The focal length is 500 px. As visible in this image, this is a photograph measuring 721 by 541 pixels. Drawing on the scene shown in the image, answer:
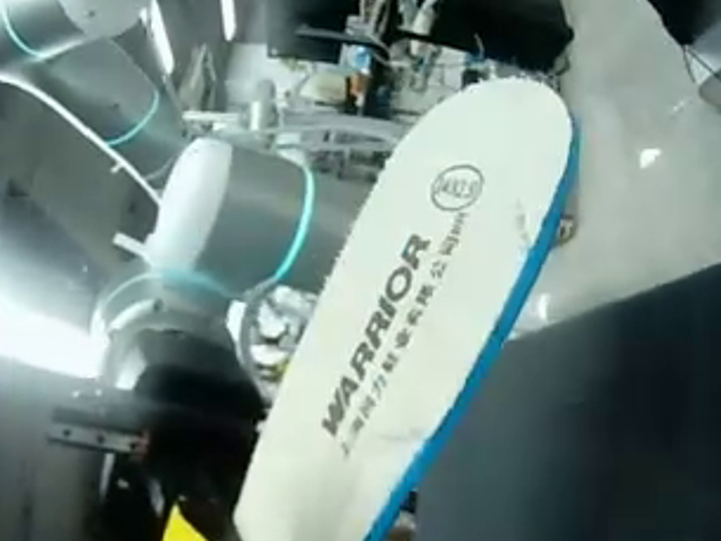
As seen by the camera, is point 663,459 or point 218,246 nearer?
point 663,459

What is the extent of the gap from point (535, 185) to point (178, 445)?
0.581 feet

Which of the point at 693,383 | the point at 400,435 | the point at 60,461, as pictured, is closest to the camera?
the point at 400,435

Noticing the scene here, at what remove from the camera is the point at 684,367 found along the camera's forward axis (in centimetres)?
21.5

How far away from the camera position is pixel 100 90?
0.448 m

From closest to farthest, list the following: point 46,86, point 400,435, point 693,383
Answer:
point 400,435 < point 693,383 < point 46,86

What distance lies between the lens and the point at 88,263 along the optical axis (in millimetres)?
3867

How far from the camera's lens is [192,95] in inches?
191.89

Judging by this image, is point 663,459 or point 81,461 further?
point 81,461

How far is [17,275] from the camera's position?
9.273 ft

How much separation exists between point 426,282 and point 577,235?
1712mm

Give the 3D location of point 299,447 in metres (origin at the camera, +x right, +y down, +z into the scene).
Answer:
(-0.016, 0.046, 0.123)

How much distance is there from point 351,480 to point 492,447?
1.230 ft

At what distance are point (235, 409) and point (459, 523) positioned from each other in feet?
1.163

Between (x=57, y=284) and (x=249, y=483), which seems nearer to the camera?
(x=249, y=483)

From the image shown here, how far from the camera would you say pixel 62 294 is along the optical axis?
351.0 cm

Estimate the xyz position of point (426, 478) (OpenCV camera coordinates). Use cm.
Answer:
(9.0, 26.8, 60.9)

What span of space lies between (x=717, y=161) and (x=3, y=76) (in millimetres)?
1349

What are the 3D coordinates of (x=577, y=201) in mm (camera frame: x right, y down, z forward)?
(767, -277, 1664)

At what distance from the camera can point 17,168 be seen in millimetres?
2578

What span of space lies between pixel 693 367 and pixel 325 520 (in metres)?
0.206

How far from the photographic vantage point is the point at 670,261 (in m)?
1.135

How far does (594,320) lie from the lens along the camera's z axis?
312mm
